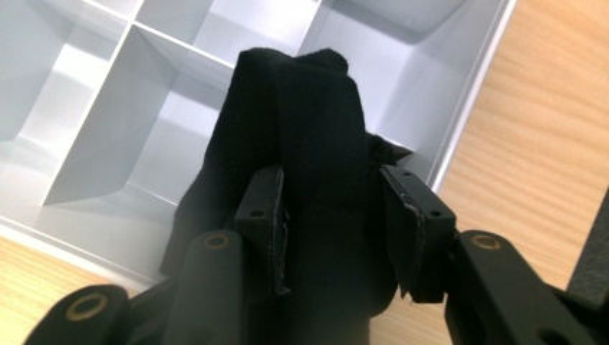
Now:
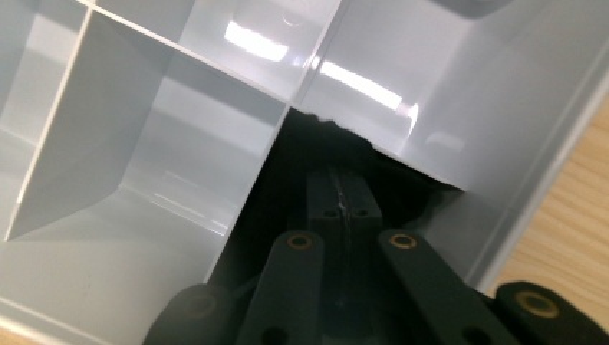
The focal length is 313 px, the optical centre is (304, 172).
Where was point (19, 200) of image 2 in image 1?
[57, 172]
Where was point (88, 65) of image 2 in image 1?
[121, 68]
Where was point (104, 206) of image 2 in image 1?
[114, 196]
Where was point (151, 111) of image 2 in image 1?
[157, 120]
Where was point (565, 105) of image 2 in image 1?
[464, 81]
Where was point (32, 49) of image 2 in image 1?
[57, 71]
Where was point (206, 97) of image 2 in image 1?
[204, 107]
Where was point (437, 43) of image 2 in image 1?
[387, 64]
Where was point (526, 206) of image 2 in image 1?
[446, 145]
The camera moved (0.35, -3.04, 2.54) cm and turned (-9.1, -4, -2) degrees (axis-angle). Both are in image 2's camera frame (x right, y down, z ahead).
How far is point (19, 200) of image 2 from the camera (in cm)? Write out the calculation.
In image 1: (57, 172)
Lens distortion: small
With the camera's turn undone = (57, 172) rotated by (9.1, 4, 2) degrees = (88, 115)
Shift in y = 115 - 200 = -85 px
Pixels from centre = 115 - 172 = -57 px
Depth = (focal length · move down - pixels from centre · move ahead) / shift = (313 · (-3.04) - (-57) · 2.54) / (-85) = (-951.52 - (-144.78)) / (-85) = -806.74 / (-85) = 9.5 cm
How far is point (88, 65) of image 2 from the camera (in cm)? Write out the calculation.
In image 1: (121, 68)
Lens distortion: small
With the camera's turn undone = (121, 68) rotated by (9.1, 4, 2) degrees = (143, 8)
Shift in y = 8 - 65 = -57 px
Pixels from centre = 8 - 172 = -164 px
Depth = (focal length · move down - pixels from centre · move ahead) / shift = (313 · (-3.04) - (-164) · 2.54) / (-57) = (-951.52 - (-416.56)) / (-57) = -534.96 / (-57) = 9.4 cm
